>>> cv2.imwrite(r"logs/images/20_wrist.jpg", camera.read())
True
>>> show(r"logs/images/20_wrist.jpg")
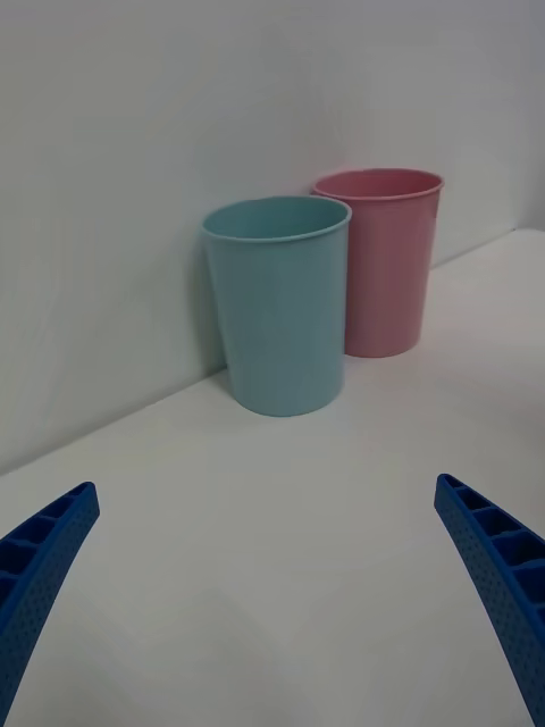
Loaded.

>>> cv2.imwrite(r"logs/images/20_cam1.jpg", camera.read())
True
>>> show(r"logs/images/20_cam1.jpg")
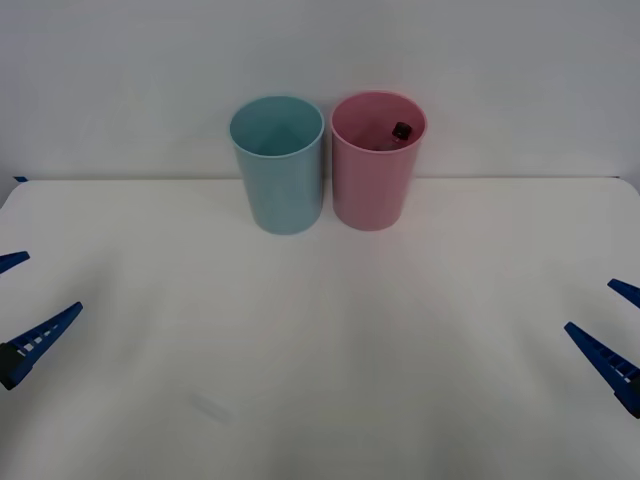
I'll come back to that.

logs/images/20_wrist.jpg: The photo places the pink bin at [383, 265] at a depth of fifty-five centimetres.
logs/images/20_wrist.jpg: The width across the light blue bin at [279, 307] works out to fifteen centimetres.
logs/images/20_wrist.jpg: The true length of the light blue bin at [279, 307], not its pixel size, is twenty-seven centimetres.
